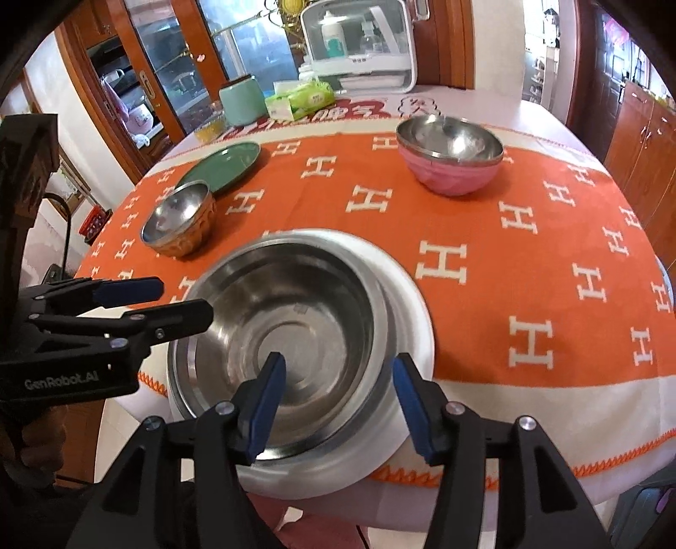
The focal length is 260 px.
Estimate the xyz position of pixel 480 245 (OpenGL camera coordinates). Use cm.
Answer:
(13.6, 4.3, -21.8)

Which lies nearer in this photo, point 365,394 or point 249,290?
point 365,394

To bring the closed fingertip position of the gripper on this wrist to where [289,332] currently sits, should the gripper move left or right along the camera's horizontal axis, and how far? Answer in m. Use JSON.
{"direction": "left", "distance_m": 0.040}

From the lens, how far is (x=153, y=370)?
0.686 ft

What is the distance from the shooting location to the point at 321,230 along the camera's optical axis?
0.24 meters

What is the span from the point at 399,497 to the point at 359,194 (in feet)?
0.97

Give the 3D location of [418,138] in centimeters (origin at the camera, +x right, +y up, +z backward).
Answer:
(9.2, 17.7, -25.2)

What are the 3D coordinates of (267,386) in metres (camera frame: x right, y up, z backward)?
(-0.028, -0.037, -0.092)

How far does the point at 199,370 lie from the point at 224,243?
0.556ft

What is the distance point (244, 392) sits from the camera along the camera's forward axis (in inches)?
3.41

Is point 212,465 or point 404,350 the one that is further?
point 404,350

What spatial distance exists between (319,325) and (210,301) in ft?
0.30

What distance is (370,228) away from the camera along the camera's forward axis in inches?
9.94

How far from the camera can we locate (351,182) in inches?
11.83

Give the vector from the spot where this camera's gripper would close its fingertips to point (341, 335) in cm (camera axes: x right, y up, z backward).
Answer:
(0.1, 0.3, -6.0)

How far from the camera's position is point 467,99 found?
443 mm

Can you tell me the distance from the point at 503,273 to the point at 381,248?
0.386ft

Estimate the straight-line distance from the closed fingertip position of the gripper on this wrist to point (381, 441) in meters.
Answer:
0.06

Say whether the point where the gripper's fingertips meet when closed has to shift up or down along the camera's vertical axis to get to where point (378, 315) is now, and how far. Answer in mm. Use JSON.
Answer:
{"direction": "up", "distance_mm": 22}

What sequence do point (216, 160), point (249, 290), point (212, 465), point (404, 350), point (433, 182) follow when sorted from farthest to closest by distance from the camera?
point (216, 160) → point (433, 182) → point (249, 290) → point (404, 350) → point (212, 465)

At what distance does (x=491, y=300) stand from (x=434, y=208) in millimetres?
118

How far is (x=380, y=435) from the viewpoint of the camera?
0.14 meters

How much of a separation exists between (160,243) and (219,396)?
18.8 cm

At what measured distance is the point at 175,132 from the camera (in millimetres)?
821

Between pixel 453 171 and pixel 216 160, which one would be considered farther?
pixel 216 160

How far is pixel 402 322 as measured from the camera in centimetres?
17.9

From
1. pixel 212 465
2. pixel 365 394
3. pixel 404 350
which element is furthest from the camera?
pixel 404 350
